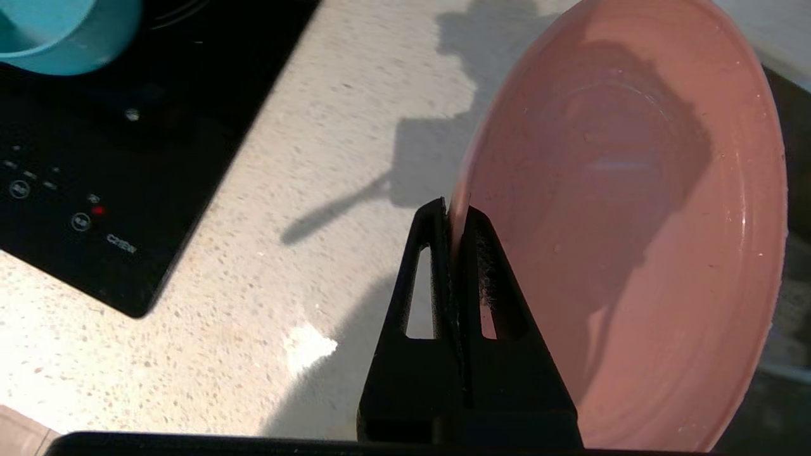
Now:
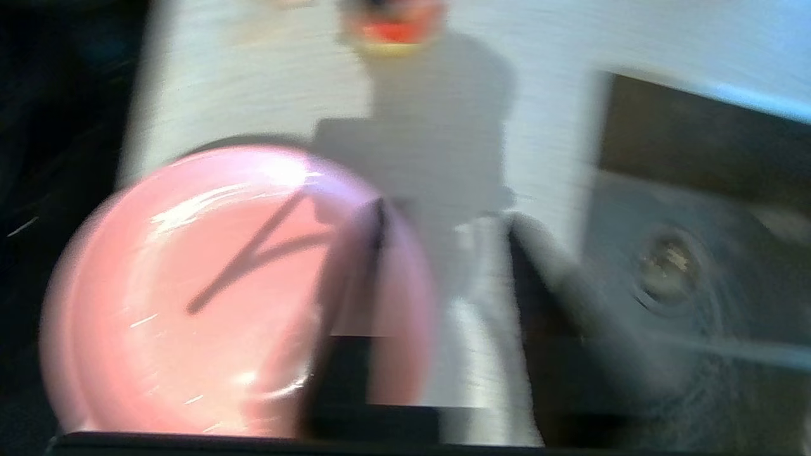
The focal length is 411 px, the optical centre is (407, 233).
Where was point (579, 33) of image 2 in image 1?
out of view
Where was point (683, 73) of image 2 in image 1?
[782, 55]
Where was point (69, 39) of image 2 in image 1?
out of view
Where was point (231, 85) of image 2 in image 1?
out of view
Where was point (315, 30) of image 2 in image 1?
out of view
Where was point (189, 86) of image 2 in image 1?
out of view
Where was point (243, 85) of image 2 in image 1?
out of view
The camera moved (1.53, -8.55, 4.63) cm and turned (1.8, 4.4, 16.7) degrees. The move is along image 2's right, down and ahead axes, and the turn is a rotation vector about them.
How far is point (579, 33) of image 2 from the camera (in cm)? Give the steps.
In image 1: out of view, so can't triangulate
Estimated depth: about 28.7 cm
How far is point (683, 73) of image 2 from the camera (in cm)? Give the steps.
In image 1: (782, 55)
Lens distortion: small
Without the rotation = (782, 55) rotated by (-1.8, -4.4, -16.7) degrees = (664, -8)
Shift in y = -8 - 73 = -81 px
Pixels from centre = -8 - 233 = -241 px
Depth = (focal length * move down - pixels from centre * move ahead) / shift = (411 * (-8.55) - (-241) * 4.63) / (-81) = (-3514.05 - (-1115.83)) / (-81) = -2398.22 / (-81) = 29.6 cm
